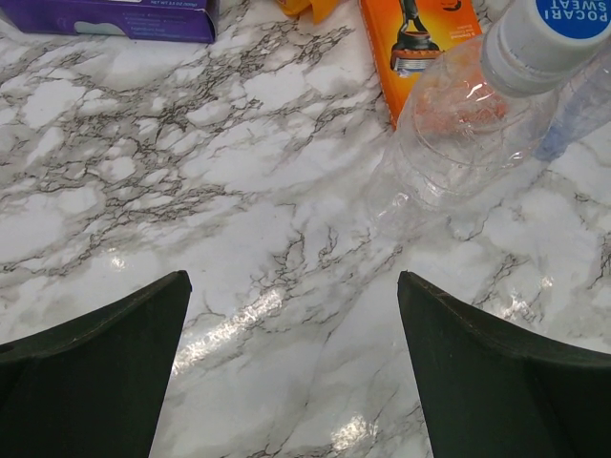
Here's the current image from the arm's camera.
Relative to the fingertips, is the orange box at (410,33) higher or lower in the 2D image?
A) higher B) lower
A
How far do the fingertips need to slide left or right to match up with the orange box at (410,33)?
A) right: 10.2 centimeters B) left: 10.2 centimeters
A
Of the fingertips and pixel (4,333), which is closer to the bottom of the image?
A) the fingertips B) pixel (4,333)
B
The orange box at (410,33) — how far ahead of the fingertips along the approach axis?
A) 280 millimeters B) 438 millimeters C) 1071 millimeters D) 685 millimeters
A
